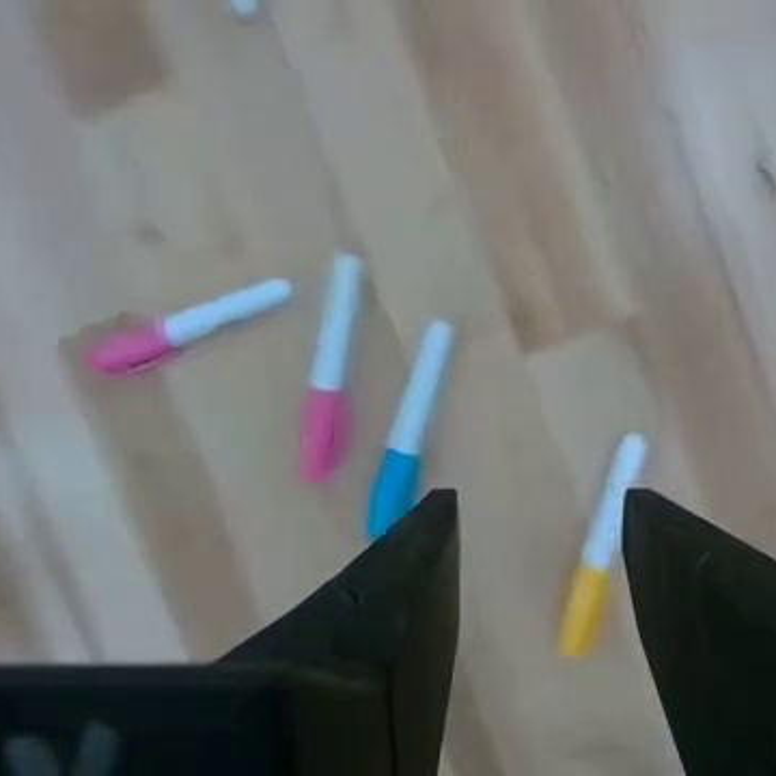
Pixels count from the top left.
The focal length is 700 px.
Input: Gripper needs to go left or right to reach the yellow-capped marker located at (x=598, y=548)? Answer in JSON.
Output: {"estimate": "right"}
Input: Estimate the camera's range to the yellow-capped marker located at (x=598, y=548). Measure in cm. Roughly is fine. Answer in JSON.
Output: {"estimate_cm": 26}
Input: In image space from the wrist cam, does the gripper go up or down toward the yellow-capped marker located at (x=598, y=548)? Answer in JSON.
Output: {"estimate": "down"}
